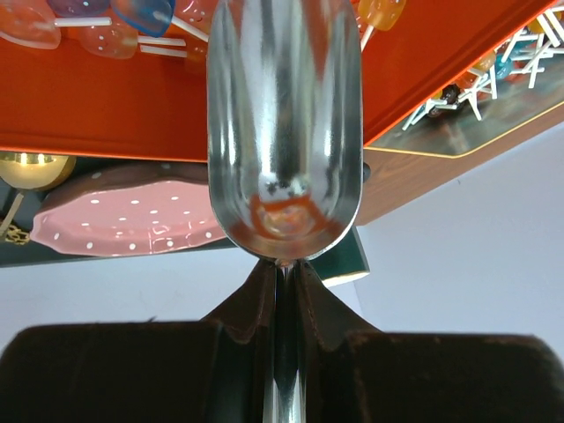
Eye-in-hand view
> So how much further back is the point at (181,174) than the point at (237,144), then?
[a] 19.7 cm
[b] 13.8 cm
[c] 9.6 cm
b
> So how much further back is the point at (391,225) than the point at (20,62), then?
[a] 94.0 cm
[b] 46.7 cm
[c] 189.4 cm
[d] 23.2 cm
b
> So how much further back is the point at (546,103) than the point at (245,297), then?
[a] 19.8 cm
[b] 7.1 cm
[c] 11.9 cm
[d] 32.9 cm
c
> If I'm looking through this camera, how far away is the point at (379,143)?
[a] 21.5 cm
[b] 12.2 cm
a
